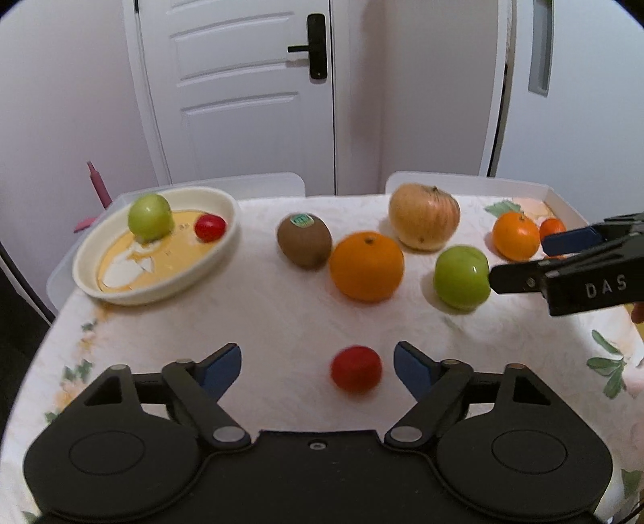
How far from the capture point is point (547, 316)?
22.2 cm

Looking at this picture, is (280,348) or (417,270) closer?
(280,348)

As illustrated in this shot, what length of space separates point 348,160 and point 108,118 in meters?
1.00

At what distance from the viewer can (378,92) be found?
1.00m

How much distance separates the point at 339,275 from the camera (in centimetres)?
23.4

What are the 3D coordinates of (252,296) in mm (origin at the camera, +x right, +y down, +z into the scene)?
(-58, 15, 258)

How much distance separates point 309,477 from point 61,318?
32.3 cm

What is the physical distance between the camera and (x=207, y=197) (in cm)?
35.0

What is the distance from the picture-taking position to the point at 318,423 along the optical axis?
174 mm

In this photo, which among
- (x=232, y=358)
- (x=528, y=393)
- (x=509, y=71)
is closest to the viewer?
(x=528, y=393)

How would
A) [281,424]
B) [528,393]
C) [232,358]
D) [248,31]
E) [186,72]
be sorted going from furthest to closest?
[186,72] > [248,31] > [281,424] > [232,358] > [528,393]

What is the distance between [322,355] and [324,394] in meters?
0.03

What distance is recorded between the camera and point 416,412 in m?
0.07

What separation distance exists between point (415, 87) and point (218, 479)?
2.797 ft

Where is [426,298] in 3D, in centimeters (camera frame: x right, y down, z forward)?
(9.3, 1.7, 24.9)

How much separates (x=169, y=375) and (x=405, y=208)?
24.4cm

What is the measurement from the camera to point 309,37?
0.83 meters

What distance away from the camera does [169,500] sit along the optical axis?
0.124ft

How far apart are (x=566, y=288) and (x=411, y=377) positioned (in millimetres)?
85

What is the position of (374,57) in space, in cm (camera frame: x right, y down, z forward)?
(21.2, -83.6, 89.6)

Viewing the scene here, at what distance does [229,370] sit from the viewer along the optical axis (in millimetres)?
125

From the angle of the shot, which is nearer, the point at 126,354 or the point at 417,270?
the point at 126,354

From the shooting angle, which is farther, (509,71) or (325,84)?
(325,84)
